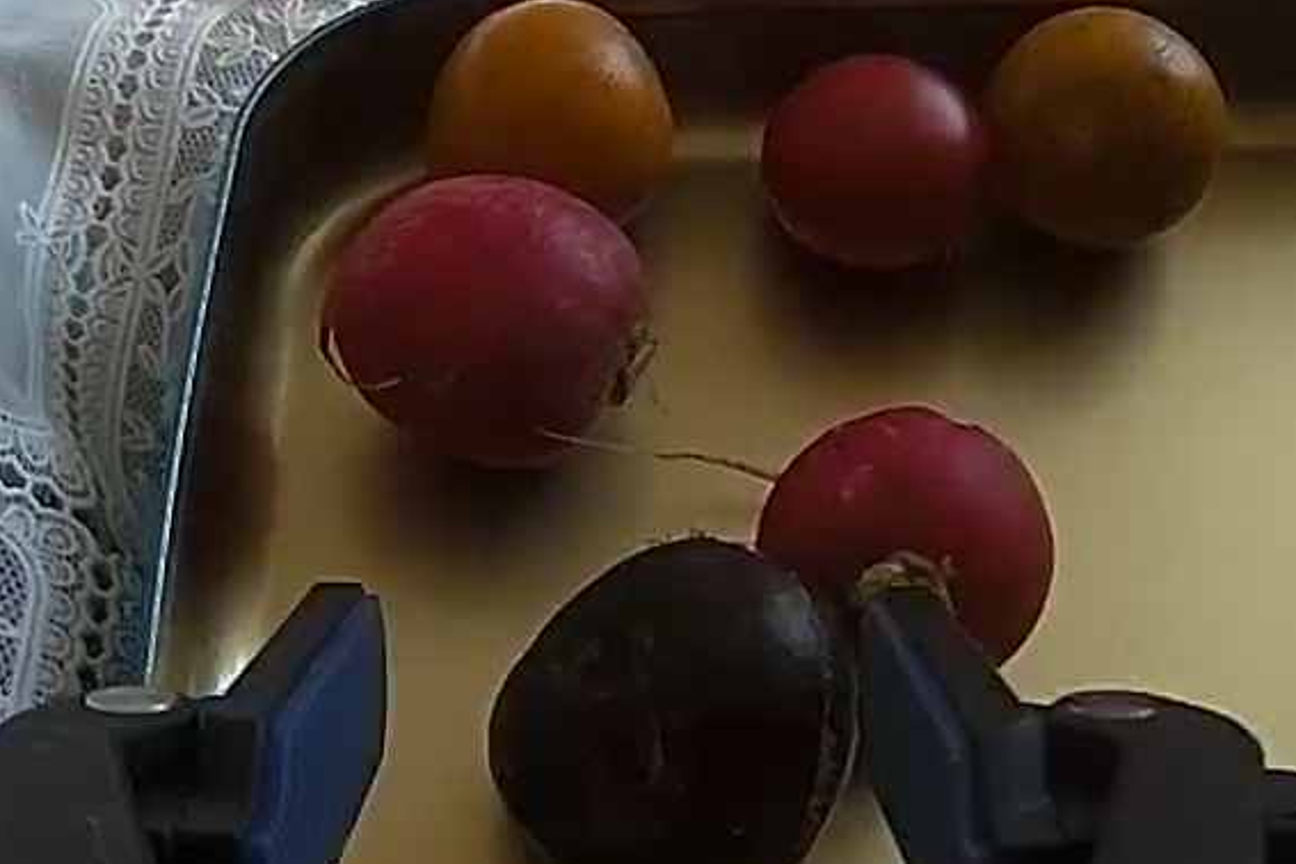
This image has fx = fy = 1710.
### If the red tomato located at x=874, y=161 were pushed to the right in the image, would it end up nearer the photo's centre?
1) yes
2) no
2

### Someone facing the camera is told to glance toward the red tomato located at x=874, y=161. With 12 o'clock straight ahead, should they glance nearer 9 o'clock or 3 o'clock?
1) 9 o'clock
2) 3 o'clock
1

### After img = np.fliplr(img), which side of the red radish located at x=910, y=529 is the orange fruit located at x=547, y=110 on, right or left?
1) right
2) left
1

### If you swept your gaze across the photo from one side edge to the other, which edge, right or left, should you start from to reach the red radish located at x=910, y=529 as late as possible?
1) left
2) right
1

